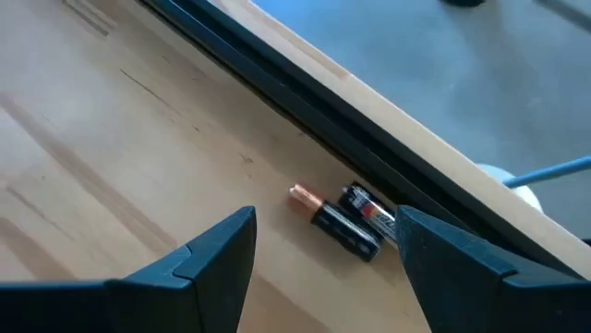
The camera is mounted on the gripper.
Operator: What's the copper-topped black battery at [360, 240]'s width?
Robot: Probably around 0.013 m.
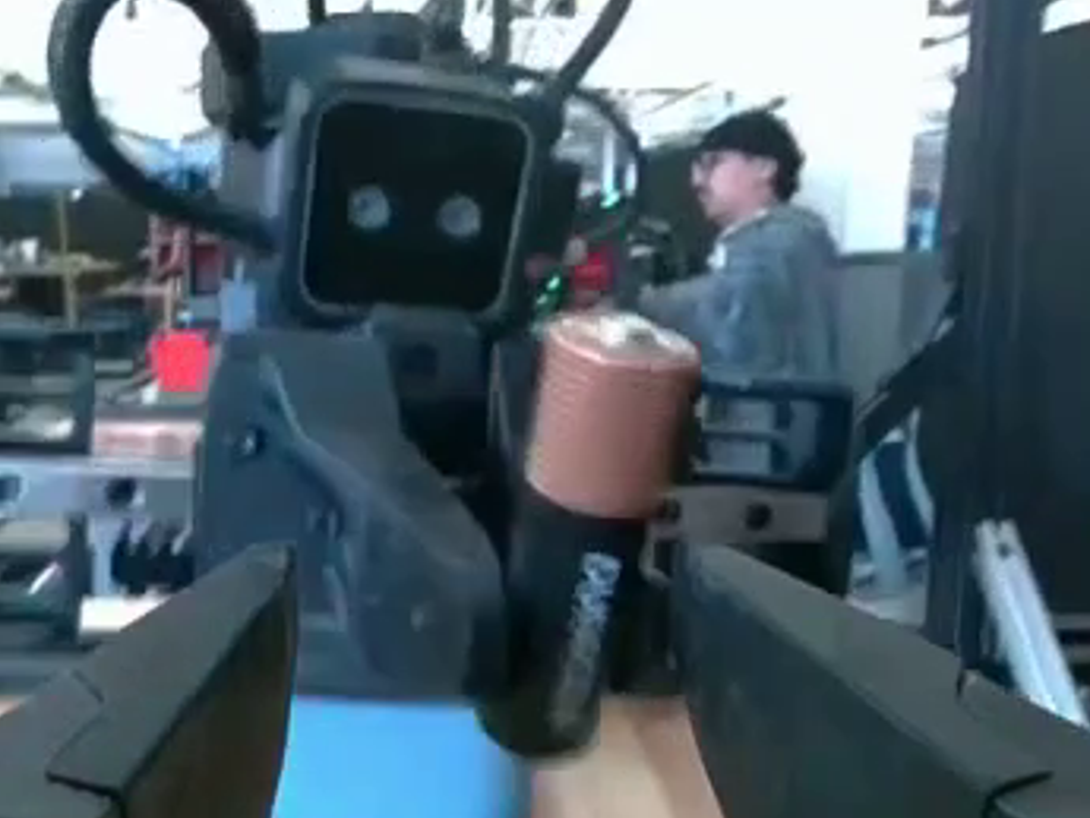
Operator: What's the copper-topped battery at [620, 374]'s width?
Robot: Probably around 0.017 m.
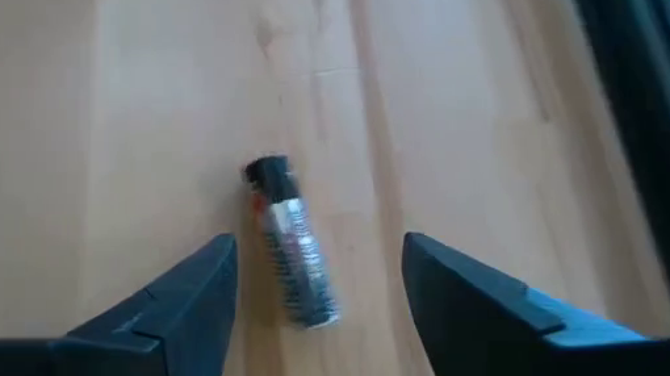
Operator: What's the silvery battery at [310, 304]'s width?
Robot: Probably around 0.013 m.
